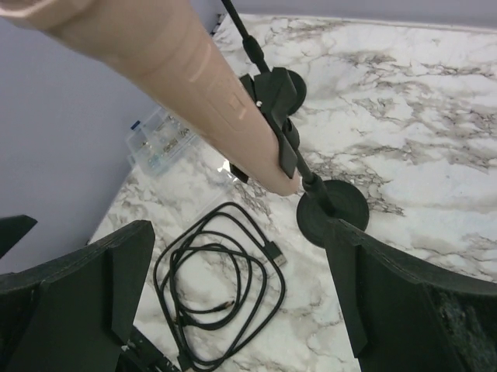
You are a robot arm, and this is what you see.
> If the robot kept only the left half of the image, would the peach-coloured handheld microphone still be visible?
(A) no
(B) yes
(B) yes
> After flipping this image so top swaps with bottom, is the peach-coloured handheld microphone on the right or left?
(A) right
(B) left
(B) left
